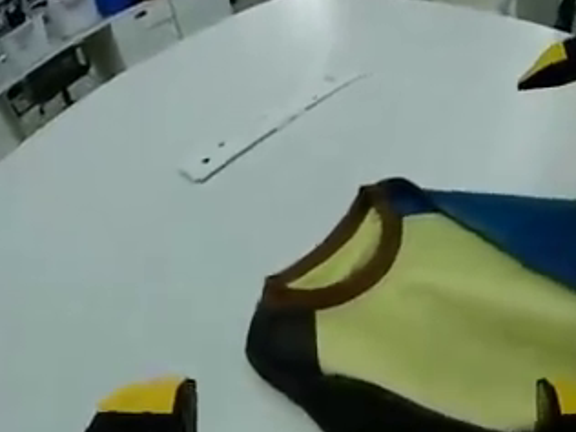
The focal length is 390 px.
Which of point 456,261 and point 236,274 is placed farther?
point 236,274

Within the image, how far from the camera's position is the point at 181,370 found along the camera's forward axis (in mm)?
284

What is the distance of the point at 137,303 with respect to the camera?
0.343 m

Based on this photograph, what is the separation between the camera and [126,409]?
0.288 feet

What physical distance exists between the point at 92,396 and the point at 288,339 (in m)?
0.192

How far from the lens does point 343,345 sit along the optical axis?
25.8 centimetres

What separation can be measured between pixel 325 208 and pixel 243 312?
12.8 centimetres

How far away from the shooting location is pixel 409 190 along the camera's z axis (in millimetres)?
344

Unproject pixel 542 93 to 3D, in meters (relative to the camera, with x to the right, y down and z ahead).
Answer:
(0.348, -0.176, 0.434)

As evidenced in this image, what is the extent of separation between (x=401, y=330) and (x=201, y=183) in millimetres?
291

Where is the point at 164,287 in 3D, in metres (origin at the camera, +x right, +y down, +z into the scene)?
(-0.118, 0.066, 0.349)

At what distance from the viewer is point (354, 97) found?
510mm

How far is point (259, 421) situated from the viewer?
0.794ft

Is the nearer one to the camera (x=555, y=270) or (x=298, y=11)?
(x=555, y=270)

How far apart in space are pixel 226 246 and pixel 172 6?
7.138 ft

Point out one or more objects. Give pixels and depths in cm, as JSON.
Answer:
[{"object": "garment", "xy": [493, 345], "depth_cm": 22.5}, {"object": "white desk", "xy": [73, 254], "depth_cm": 42.0}]

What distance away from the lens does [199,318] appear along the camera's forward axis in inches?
12.43

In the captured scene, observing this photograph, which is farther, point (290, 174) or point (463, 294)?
point (290, 174)
